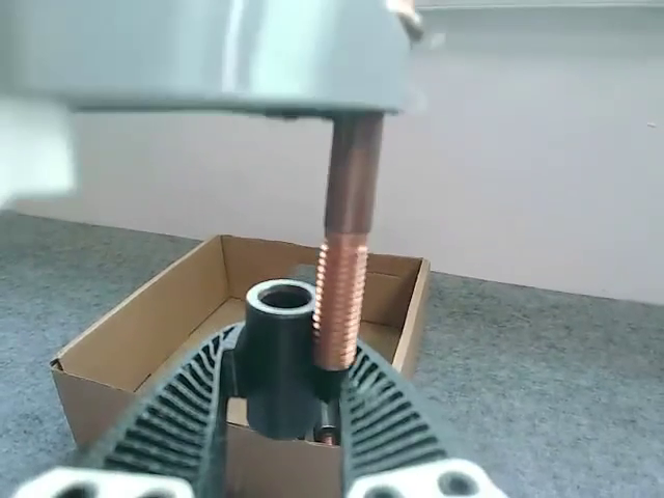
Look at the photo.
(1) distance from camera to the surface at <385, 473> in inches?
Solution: 3.0 in.
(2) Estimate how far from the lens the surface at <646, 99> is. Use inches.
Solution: 13.3 in.
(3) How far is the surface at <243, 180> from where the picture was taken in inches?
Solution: 19.9 in.
